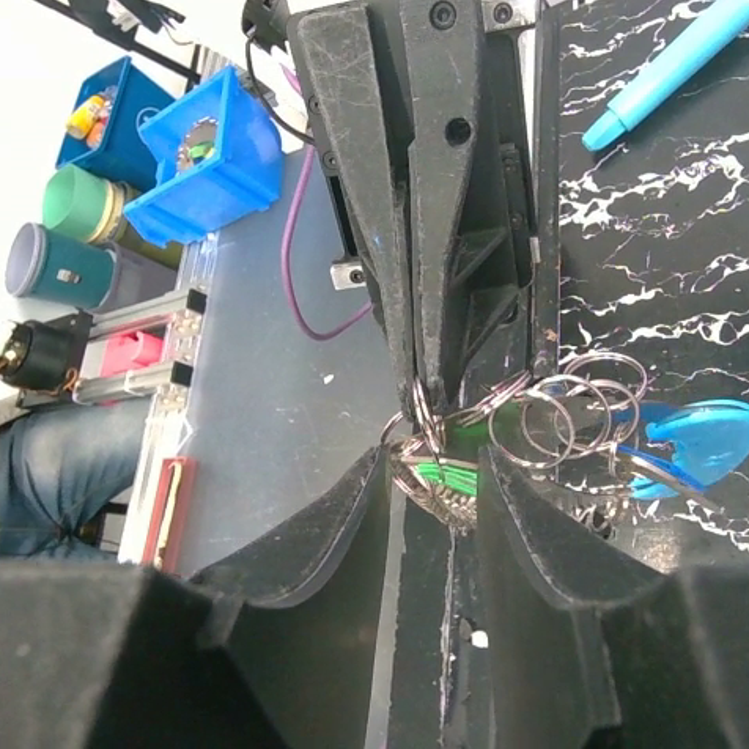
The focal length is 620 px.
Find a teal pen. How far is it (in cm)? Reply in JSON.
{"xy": [675, 65], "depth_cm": 52.8}
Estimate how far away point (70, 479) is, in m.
0.977
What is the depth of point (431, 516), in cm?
56.7
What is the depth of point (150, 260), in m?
2.257
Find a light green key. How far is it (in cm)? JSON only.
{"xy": [447, 474], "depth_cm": 16.3}
